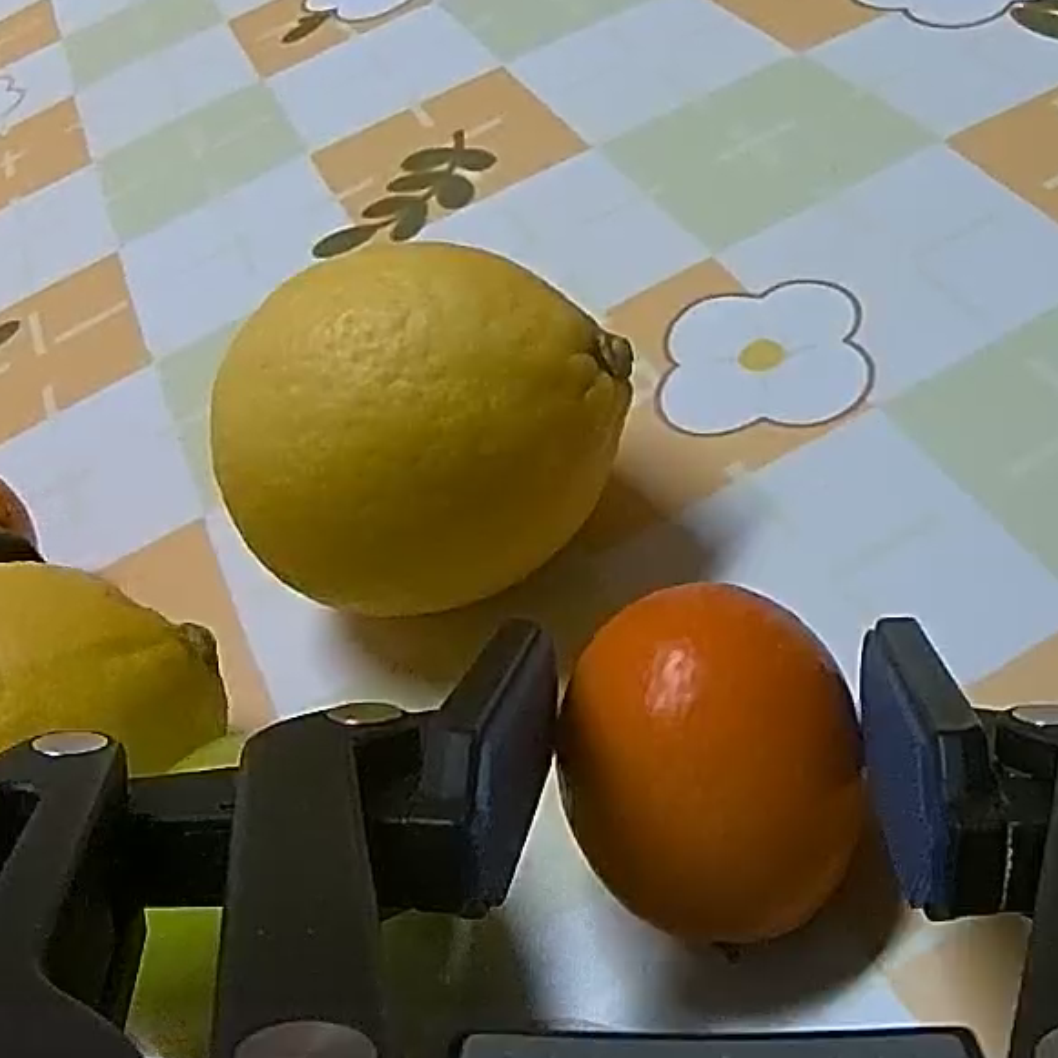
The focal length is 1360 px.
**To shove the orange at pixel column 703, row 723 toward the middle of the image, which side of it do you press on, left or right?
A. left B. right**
B

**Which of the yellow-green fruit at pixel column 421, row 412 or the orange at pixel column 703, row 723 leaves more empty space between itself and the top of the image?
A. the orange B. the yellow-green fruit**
A

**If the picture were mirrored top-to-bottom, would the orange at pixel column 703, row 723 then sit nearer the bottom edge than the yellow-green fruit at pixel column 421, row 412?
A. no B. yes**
A

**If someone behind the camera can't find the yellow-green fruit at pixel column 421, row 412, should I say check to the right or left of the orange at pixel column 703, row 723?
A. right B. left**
B

